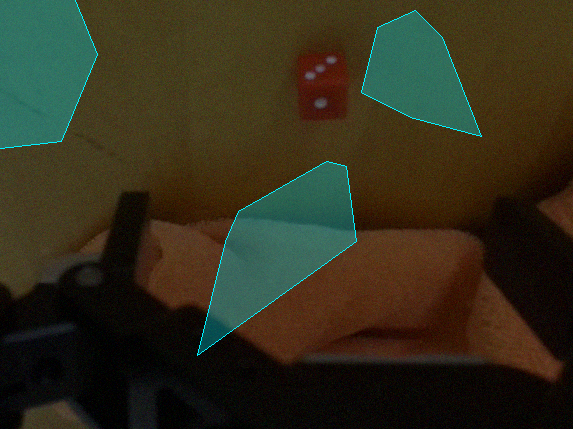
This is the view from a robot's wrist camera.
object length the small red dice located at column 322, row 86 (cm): 2.3
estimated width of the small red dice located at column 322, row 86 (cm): 1.6
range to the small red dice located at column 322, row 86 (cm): 19.6
